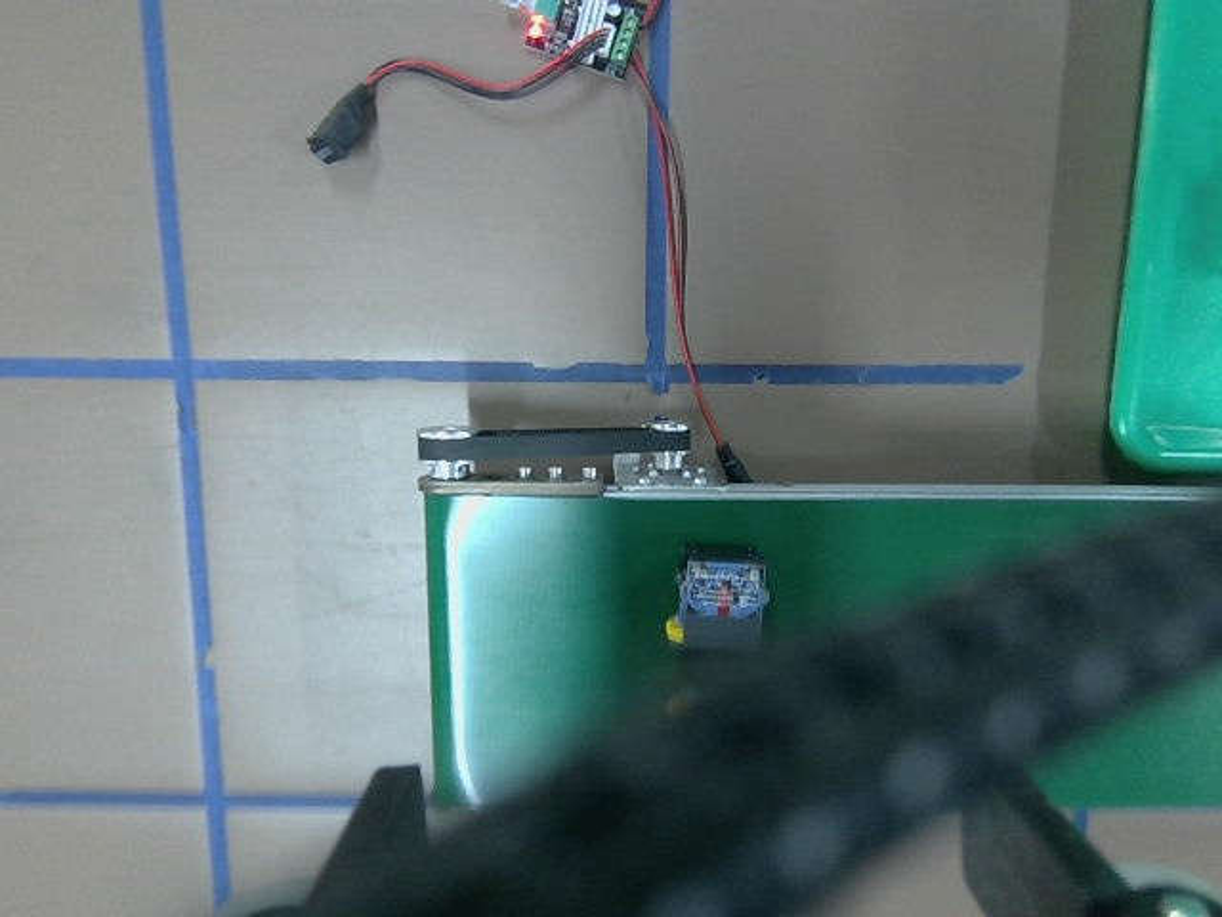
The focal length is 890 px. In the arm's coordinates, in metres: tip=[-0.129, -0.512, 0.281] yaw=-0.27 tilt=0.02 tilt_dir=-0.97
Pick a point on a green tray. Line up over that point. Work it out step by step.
Green tray: at (1169, 342)
Spot straight below the gripper: (684, 779)
Error right in the image: about 0.272 m
Error up in the image: about 0.073 m
Image right, in the arm's axes = (cos(yaw), sin(yaw)) = (cos(-0.27), sin(-0.27)) = (0.964, -0.267)
Image up, in the arm's axes = (-sin(yaw), cos(yaw)) = (0.267, 0.964)
Move = error right * image right + error up * image up = 0.272 * (0.964, -0.267) + 0.073 * (0.267, 0.964) = (0.282, -0.002) m
Target = tip + move = (-0.129, -0.512) + (0.282, -0.002) = (0.153, -0.514) m
Distance to move = sqrt(0.282^2 + (-0.002)^2) = 0.282 m
Already lined up (within 0.02 m)? 0.282 >= 0.02, so no
